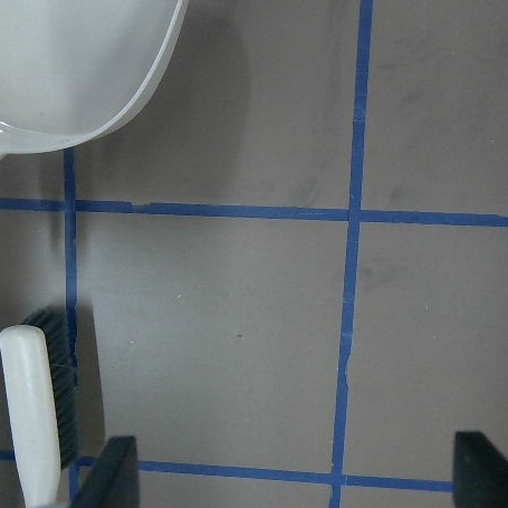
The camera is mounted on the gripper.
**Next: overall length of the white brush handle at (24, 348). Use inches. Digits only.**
6

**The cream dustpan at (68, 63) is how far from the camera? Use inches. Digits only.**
17

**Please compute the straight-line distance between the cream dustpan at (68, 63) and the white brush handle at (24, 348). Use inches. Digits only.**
9

